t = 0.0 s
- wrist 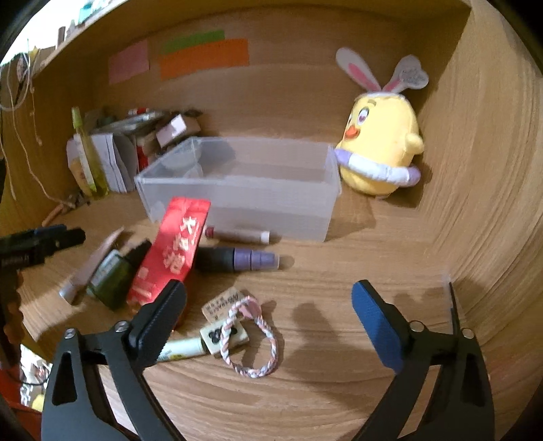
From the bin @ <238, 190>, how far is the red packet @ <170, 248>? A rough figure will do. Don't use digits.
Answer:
Nine centimetres
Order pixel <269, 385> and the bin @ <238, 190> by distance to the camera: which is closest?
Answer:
Pixel <269, 385>
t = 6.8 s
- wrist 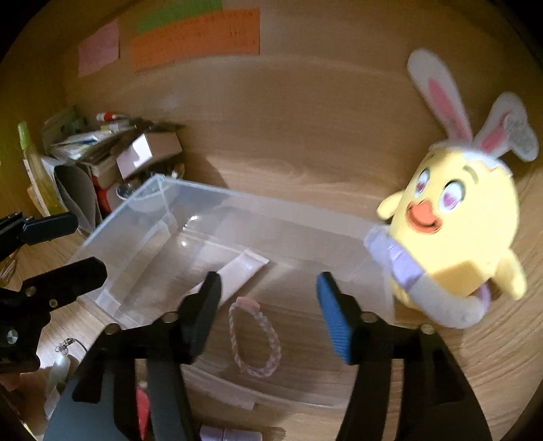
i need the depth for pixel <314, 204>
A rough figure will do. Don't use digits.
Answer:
Thirty centimetres
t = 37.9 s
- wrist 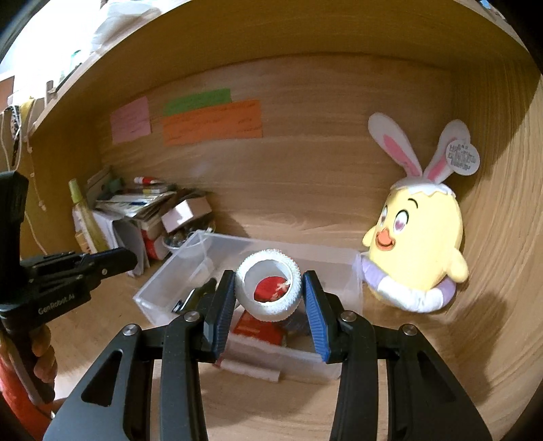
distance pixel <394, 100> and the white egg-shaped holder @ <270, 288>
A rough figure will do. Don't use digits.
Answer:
Thirty-four centimetres
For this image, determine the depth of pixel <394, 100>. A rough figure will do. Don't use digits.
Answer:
Twenty-three centimetres
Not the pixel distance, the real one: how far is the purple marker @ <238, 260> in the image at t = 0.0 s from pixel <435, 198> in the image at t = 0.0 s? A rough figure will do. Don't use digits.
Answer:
Twenty-nine centimetres
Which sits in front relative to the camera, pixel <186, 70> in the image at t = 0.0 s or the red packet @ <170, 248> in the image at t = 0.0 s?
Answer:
The red packet @ <170, 248> in the image at t = 0.0 s
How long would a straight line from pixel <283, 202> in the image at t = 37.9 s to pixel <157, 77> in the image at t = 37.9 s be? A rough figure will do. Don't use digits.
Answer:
Thirty-three centimetres
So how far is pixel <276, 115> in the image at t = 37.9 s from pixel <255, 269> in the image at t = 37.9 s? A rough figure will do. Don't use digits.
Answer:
Twenty-seven centimetres
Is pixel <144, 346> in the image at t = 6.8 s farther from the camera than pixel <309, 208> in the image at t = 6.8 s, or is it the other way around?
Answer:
Pixel <309, 208> in the image at t = 6.8 s
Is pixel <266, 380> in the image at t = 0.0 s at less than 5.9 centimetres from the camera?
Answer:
Nope
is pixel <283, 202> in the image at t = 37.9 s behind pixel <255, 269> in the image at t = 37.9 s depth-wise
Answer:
Yep
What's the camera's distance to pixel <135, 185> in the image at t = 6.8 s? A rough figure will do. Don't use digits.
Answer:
Twenty-four centimetres
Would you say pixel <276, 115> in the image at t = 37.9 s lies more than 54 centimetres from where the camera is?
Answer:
Nope
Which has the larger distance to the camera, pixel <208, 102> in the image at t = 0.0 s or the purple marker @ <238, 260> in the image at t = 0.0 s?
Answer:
Pixel <208, 102> in the image at t = 0.0 s
